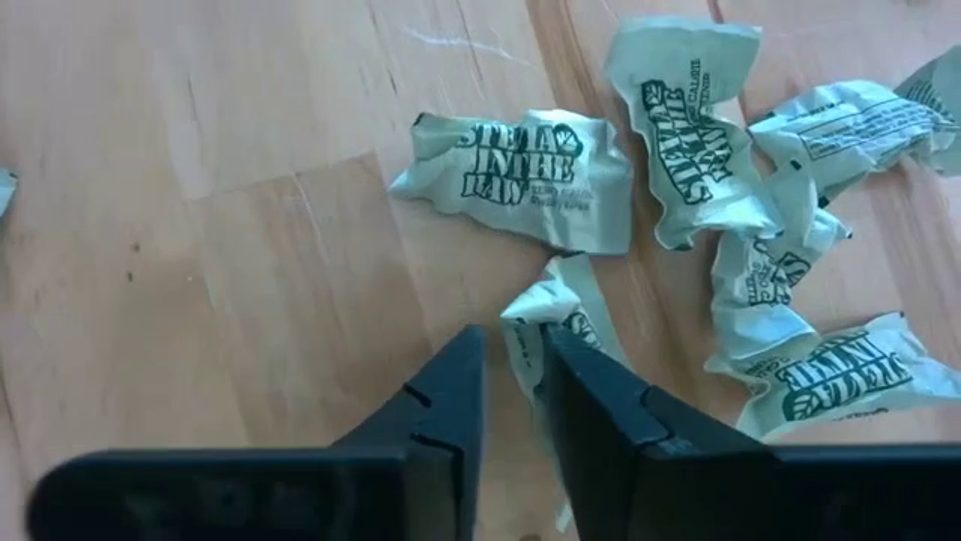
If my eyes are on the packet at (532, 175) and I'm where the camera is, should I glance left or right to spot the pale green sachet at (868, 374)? Right
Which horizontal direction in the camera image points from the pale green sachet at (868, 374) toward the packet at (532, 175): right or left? Left
